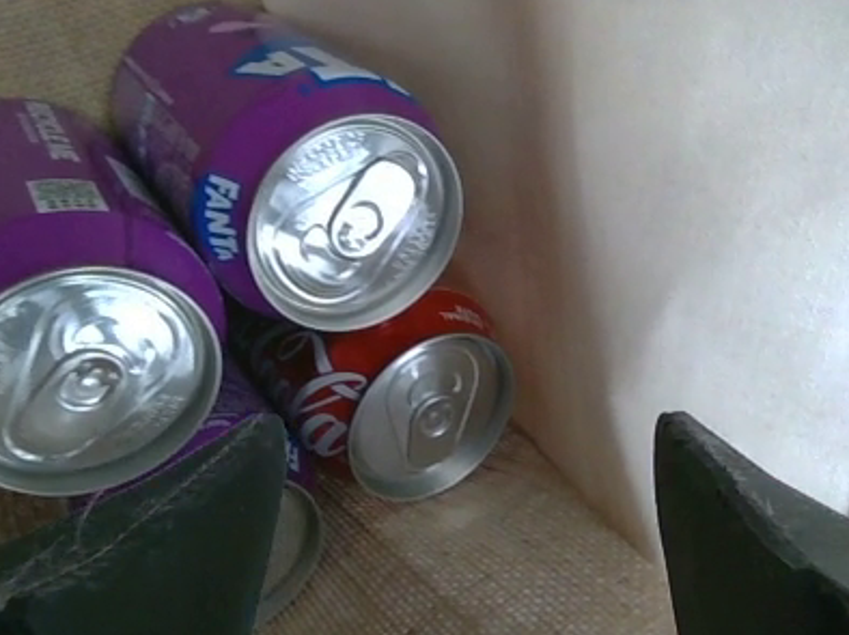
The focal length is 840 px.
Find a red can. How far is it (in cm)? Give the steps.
Pixel: (401, 401)
Edge pixels: (279, 410), (513, 383)
Size in pixels = √((513 - 279)² + (410 - 383)²) = 236 px
Real size ≈ 6.6 cm
Depth = focal length · real size / size in pixels = 840 · 6.6 / 236 = 23.5 cm
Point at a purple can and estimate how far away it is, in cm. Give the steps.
Pixel: (304, 173)
Edge pixels: (188, 228), (395, 85)
Size in pixels = √((395 - 188)² + (228 - 85)²) = 252 px
Real size ≈ 5.6 cm
Depth = focal length · real size / size in pixels = 840 · 5.6 / 252 = 18.7 cm
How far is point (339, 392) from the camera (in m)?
0.21
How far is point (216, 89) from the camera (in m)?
0.19
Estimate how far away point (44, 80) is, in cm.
24.2
